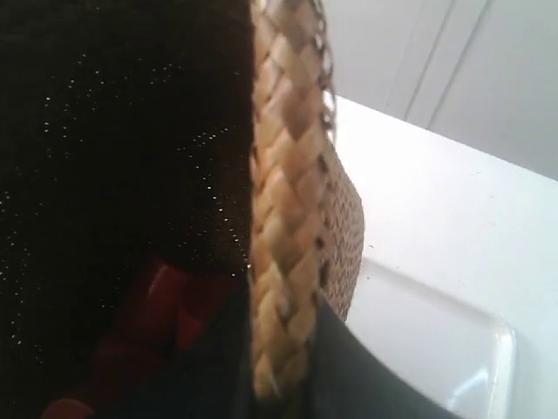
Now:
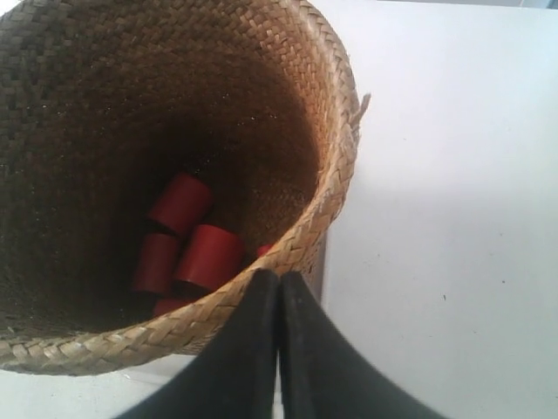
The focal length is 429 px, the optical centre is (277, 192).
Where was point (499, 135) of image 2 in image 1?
out of view
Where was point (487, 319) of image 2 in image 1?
out of view
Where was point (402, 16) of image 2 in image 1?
out of view
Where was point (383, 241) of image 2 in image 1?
out of view
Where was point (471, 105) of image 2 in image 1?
out of view
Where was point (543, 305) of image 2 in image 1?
out of view
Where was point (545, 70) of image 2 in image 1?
out of view
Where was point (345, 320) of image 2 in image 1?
out of view
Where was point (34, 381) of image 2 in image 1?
out of view
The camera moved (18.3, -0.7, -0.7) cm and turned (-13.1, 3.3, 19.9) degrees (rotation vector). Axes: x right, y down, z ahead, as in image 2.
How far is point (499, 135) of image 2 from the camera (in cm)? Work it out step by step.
In image 1: out of view, so can't triangulate
Depth by eye ≈ 49.8 cm
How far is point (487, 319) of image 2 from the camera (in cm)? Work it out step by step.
In image 1: out of view, so can't triangulate
Depth by eye ≈ 40.3 cm
